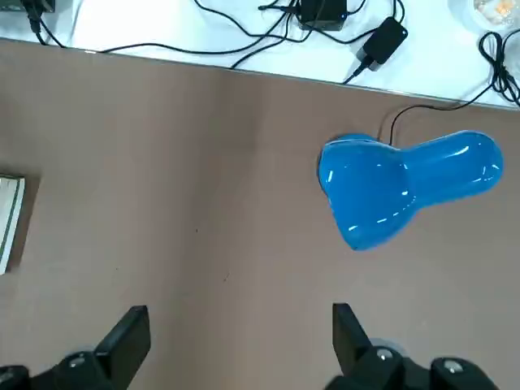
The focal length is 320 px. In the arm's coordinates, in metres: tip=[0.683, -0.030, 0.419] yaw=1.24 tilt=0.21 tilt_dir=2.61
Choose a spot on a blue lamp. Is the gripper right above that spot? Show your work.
Blue lamp: at (376, 184)
Where the gripper would land: (247, 247)
Offset right in the picture ≈ 0.108 m
Offset up in the picture ≈ 0.071 m
Picture right, in the arm's axes = (cos(yaw), sin(yaw)) = (cos(1.24), sin(1.24)) = (0.325, 0.946)
Picture up, in the arm's axes = (-sin(yaw), cos(yaw)) = (-0.946, 0.325)
Move = offset right · picture right + offset up · picture up = 0.108 · (0.325, 0.946) + 0.071 · (-0.946, 0.325) = (-0.032, 0.125) m
New position = tip + move = (0.683, -0.030) + (-0.032, 0.125) = (0.651, 0.095) m
Distance to move = √((-0.032)² + 0.125²) = 0.129 m
Lined up (within 0.02 m)? 0.129 ≥ 0.02, so no
